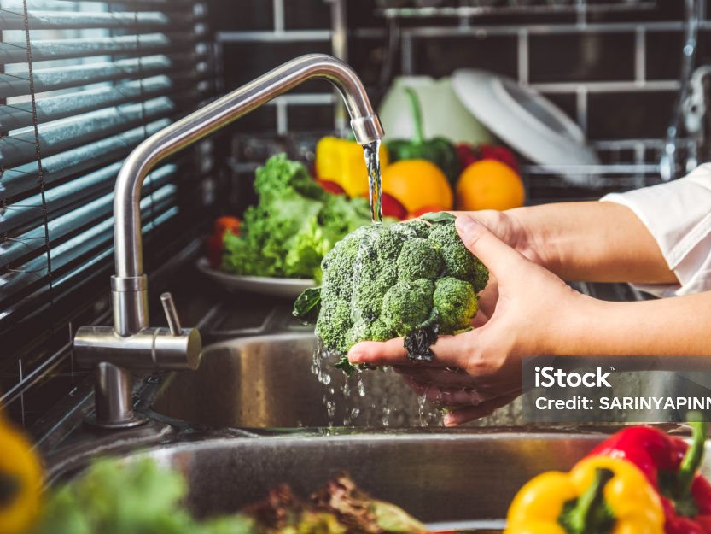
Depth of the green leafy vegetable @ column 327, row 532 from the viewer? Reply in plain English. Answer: That's 34.0 inches.
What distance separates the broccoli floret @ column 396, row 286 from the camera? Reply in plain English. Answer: Its depth is about 44.9 inches.
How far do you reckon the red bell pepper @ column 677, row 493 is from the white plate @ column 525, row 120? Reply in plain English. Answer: roughly 41.7 inches
